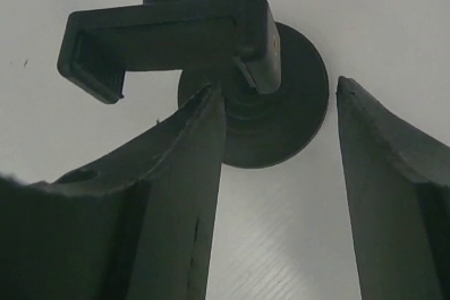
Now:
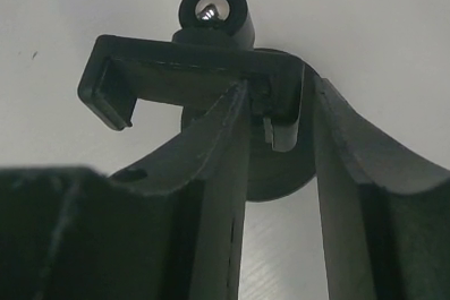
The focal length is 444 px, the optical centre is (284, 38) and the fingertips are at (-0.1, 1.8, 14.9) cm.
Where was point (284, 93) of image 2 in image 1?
[251, 31]
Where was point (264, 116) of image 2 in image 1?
[233, 55]
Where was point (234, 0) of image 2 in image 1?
out of view
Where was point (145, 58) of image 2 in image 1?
[117, 24]
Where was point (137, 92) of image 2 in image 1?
[122, 63]
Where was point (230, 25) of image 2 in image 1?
out of view
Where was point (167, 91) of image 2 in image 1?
[146, 55]
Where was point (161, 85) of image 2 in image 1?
[139, 50]
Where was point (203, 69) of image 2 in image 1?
[172, 23]
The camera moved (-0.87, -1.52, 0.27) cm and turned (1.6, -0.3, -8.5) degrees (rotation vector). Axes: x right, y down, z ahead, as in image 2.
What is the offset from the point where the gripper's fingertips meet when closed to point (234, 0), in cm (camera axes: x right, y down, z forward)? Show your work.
Same point in image 1: out of view, so can't triangulate
Depth: about 17.2 cm
Right of the camera = (x - centre x) * depth / focal length = (234 - 284) * 17.2 / 444 = -1.9 cm
Down from the camera = (y - centre y) * depth / focal length = (0 - 38) * 17.2 / 444 = -1.5 cm
Offset = (right, down, depth) - fingertips = (-1.9, -1.5, 17.2) - (-0.1, 1.8, 14.9) = (-1.8, -3.3, 2.3) cm
Between the fingers? no
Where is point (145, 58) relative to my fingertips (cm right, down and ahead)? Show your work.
Same point in image 1: (117, 24)
Lens distortion: small
Corrected for the turn = (117, 24) rotated by (-1.6, 0.3, 8.5) degrees = (123, 12)
Parallax in y = 12 - 58 = -46 px
Pixels from centre = 12 - 38 = -26 px
Depth = (focal length * move down - pixels from centre * move ahead) / parallax = (444 * (-1.52) - (-26) * 0.27) / (-46) = (-674.88 - (-7.02)) / (-46) = -667.86 / (-46) = 14.5 cm
Right of the camera = (x - centre x) * depth / focal length = (145 - 284) * 14.5 / 444 = -4.5 cm
Down from the camera = (y - centre y) * depth / focal length = (58 - 38) * 14.5 / 444 = 0.7 cm
Offset = (right, down, depth) - fingertips = (-4.5, 0.7, 14.5) - (-0.1, 1.8, 14.9) = (-4.4, -1.1, -0.4) cm
Between the fingers? maybe
